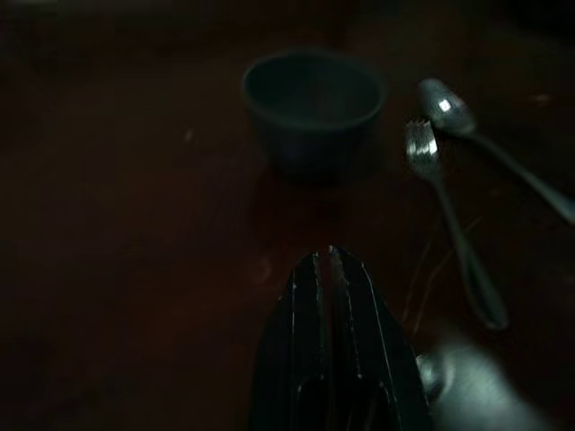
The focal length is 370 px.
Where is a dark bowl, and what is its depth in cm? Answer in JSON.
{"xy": [314, 102], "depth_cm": 30.5}
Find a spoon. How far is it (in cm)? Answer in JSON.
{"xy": [483, 298], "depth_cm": 23.9}
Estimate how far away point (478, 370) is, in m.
0.21
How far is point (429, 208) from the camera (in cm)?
28.7
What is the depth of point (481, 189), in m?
0.30
